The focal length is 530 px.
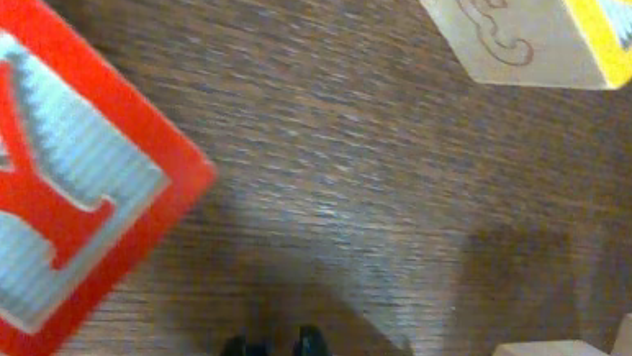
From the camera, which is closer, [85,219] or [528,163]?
[85,219]

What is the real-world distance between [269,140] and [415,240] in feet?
0.131

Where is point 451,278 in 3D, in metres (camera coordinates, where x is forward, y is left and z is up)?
(0.121, -0.029, -0.022)

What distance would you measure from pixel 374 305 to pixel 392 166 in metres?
0.030

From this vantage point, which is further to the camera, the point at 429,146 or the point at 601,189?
the point at 601,189

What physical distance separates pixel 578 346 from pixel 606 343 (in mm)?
18

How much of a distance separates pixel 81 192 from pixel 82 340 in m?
0.045

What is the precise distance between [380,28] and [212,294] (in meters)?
0.058

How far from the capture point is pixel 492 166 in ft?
0.393

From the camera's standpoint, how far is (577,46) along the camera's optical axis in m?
0.083

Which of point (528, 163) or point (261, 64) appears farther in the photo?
point (528, 163)

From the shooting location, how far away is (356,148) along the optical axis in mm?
104

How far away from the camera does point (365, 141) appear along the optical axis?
10.5cm

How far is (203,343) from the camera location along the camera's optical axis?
0.320 ft

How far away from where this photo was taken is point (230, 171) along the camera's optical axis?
93mm

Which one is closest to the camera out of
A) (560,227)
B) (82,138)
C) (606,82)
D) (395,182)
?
(82,138)

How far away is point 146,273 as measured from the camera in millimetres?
90

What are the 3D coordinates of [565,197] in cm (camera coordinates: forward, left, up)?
(13.2, -5.8, -0.5)

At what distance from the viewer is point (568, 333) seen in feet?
0.466

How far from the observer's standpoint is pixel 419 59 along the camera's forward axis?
0.106 meters

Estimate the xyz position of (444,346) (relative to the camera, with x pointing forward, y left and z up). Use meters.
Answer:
(0.124, -0.029, -0.038)

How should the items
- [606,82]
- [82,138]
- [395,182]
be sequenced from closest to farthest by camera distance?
[82,138], [606,82], [395,182]

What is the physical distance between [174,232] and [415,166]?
0.165 feet
